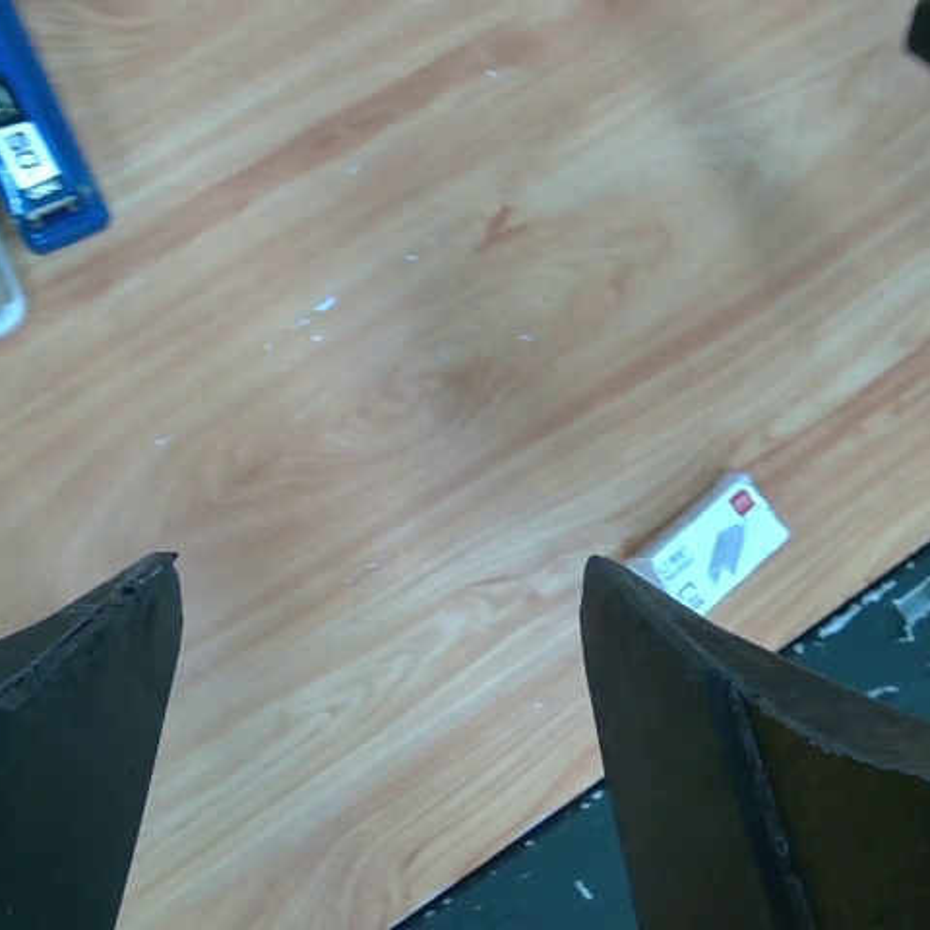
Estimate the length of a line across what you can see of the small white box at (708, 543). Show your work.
Actual size ~ 3.3 cm
Edges: (684, 516), (740, 580)
Apparent size = sqrt((740 - 684)**2 + (580 - 516)**2) = 85 px
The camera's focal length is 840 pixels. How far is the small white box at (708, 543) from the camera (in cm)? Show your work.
Depth = focal length * actual size / apparent size = 840 * 3.3 / 85 = 32.6 cm
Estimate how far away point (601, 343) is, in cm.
33.3
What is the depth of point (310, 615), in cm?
31.3
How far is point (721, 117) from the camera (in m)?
0.34
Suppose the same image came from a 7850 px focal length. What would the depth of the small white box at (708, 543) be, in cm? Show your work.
Depth = focal length * actual size / apparent size = 7850 * 3.3 / 85 = 304.8 cm
